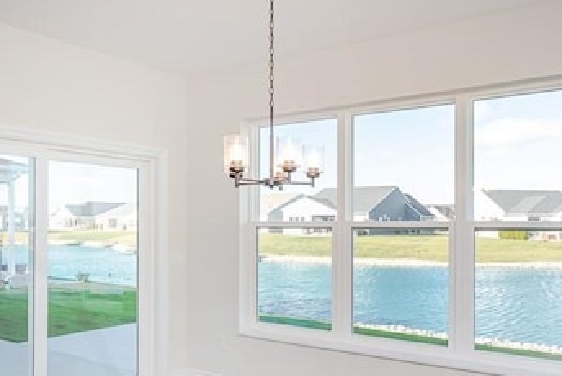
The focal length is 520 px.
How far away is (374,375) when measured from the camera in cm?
370

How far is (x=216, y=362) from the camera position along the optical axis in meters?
4.73

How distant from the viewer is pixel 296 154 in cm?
281

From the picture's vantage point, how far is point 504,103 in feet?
11.2

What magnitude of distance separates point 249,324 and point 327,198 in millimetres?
1361

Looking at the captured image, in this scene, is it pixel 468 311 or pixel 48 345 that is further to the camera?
pixel 48 345

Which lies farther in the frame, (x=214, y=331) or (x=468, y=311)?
(x=214, y=331)

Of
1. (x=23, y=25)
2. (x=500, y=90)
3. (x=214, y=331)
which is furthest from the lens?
(x=214, y=331)

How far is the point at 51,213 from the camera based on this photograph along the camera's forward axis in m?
4.34

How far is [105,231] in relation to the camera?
467cm

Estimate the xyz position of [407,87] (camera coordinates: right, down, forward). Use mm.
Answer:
(928, -722, 3712)

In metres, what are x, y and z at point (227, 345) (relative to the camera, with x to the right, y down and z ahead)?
(-0.46, 1.43, 4.65)

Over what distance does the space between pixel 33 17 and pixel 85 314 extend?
2292 mm

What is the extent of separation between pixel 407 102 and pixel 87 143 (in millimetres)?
2562

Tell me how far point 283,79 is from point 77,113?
64.9 inches

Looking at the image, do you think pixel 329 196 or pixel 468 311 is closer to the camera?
pixel 468 311

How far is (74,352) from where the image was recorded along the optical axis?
14.4 ft

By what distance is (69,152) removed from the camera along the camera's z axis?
14.6 feet

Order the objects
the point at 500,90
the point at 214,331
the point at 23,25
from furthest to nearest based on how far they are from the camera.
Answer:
the point at 214,331
the point at 23,25
the point at 500,90

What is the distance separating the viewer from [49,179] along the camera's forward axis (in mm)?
4336

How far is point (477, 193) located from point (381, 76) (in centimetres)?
113

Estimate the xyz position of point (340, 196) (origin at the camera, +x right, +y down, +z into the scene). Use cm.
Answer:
(50, 8, 416)

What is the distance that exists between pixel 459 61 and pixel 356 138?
3.37ft
